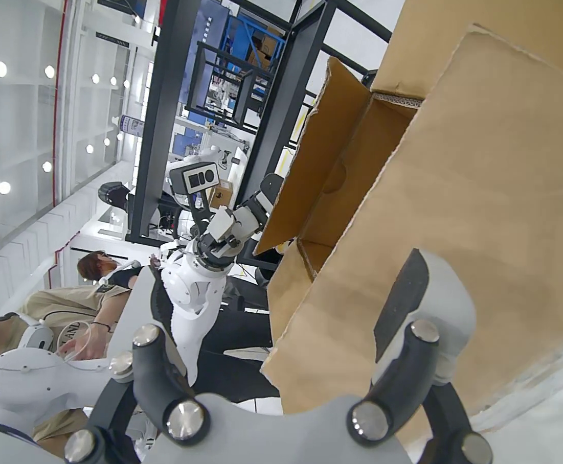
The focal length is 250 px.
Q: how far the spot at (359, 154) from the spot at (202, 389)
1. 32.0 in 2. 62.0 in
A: 1
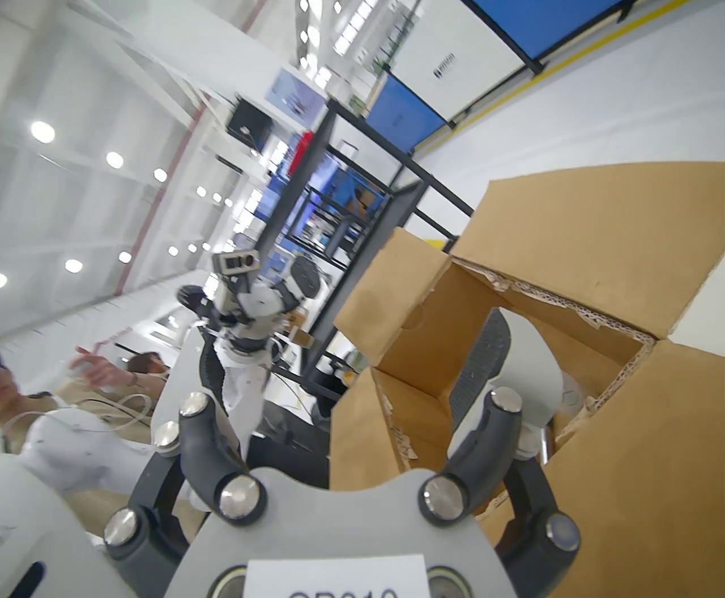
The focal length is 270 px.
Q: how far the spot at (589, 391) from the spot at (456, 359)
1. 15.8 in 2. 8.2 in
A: 2
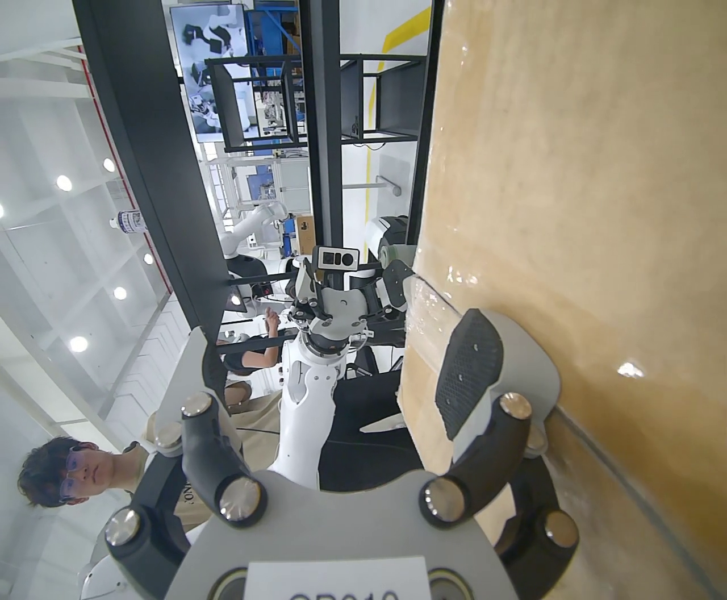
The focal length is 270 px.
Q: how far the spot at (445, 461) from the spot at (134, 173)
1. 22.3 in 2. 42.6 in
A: 1
